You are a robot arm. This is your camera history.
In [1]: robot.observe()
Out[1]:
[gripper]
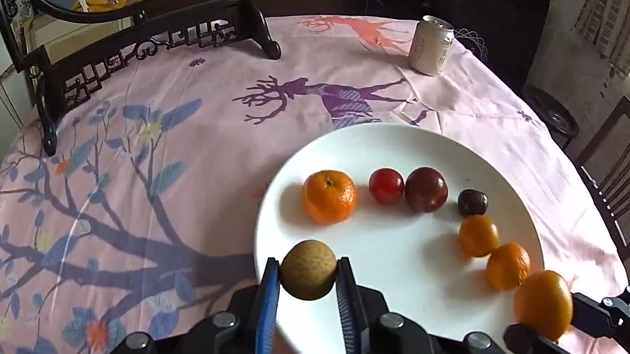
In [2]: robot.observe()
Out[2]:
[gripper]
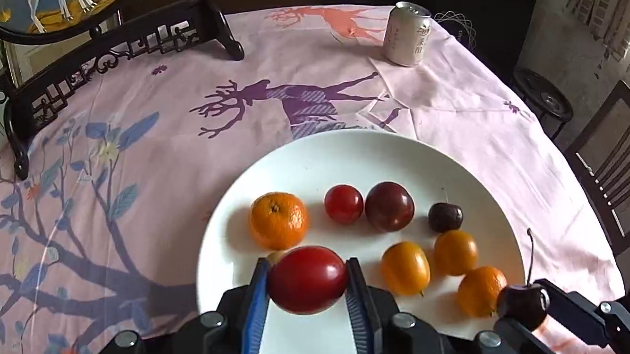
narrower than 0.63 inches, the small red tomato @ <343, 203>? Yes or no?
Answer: No
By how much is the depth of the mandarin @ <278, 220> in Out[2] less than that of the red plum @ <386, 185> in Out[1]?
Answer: 1.5 inches
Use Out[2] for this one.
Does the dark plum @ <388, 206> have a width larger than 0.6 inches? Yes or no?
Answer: Yes
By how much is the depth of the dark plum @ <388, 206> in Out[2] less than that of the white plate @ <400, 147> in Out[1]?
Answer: 2.8 inches
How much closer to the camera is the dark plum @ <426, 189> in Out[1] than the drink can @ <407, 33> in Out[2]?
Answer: 4.8 inches
